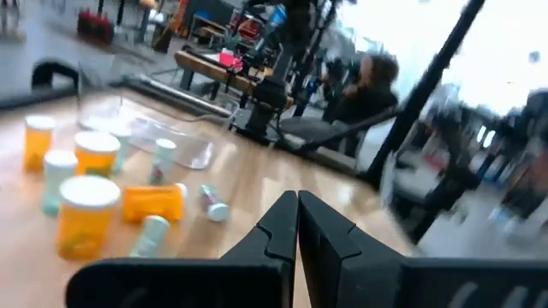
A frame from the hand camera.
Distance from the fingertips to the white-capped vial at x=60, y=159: 0.278 metres.
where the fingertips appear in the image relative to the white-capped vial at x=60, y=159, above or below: Below.
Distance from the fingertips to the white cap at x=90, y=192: 0.219 metres.
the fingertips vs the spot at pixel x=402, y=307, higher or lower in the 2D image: Higher.
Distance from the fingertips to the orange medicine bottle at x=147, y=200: 0.272 metres.
